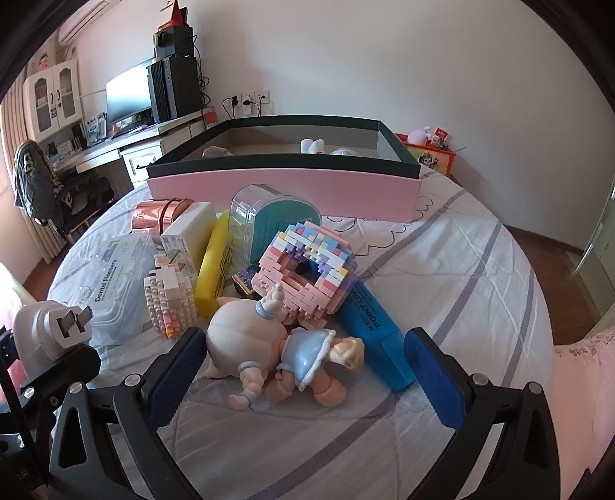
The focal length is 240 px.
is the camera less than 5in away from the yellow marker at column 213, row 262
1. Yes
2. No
2
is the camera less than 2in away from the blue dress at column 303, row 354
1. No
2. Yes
1
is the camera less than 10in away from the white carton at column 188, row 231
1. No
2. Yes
2
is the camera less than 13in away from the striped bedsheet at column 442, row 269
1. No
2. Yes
2
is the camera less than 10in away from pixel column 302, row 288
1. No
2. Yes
2
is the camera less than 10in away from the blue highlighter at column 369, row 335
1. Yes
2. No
1
